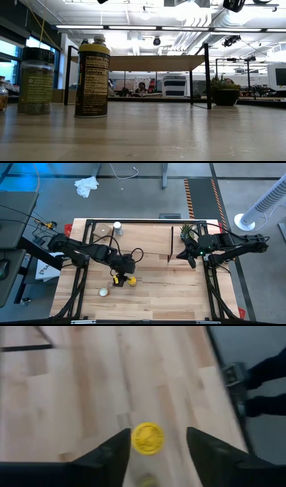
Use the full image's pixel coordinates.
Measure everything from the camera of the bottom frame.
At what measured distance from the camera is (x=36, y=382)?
12.49 inches

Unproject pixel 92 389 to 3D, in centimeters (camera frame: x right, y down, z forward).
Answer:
(-11.7, -4.1, 32.6)

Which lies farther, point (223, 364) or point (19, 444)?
point (223, 364)

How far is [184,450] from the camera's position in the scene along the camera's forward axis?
32.1cm

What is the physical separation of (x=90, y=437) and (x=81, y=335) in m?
0.246

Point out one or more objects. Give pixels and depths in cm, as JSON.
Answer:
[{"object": "yellow lid", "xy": [147, 438], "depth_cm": 21.0}]

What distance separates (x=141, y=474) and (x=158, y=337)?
326mm

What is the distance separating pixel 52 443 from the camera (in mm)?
296

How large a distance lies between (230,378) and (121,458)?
13.55 inches

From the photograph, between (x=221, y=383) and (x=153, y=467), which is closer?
(x=153, y=467)

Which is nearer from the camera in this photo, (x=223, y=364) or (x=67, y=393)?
(x=67, y=393)

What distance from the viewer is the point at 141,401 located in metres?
0.332

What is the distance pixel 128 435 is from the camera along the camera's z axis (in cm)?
9.3

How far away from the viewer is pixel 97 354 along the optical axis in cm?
34.4

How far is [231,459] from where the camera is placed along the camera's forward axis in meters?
0.060

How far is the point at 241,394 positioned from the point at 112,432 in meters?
0.307

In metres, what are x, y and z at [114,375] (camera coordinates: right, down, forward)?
(-0.070, -0.074, 0.338)

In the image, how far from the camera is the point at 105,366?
0.340 m
